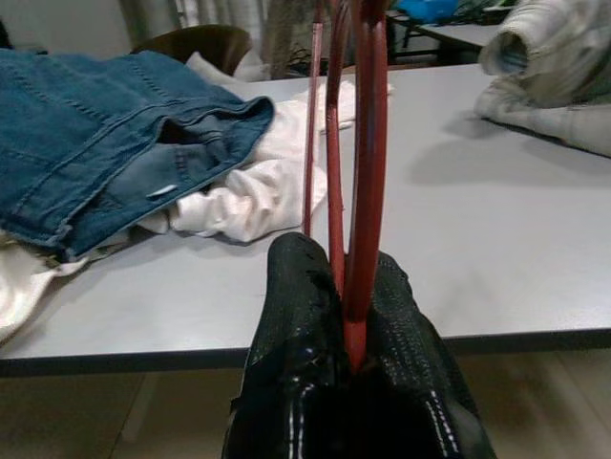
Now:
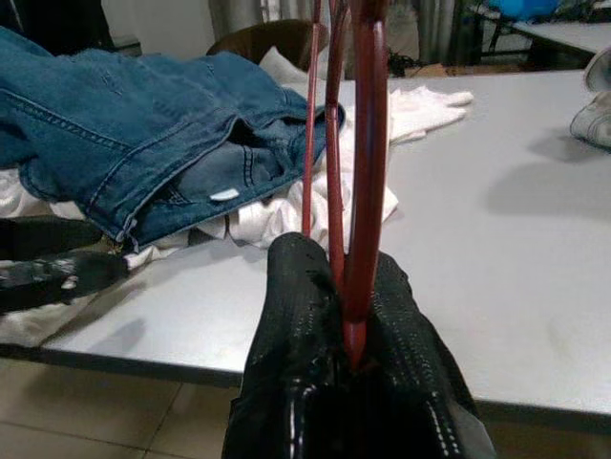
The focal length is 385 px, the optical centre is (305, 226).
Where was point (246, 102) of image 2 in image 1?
[175, 100]
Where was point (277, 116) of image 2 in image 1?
[208, 111]
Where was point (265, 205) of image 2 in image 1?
[205, 193]
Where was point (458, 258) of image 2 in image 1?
[392, 227]
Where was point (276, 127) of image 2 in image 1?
[208, 121]
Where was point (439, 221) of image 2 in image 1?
hidden
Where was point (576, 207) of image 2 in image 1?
[486, 174]
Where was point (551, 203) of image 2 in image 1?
[466, 173]
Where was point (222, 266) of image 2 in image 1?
[168, 258]
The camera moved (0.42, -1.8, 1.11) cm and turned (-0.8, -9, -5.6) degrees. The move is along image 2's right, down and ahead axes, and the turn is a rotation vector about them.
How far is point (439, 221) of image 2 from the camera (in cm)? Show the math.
Same point in image 1: hidden, so can't triangulate
Estimated depth ≈ 32.4 cm
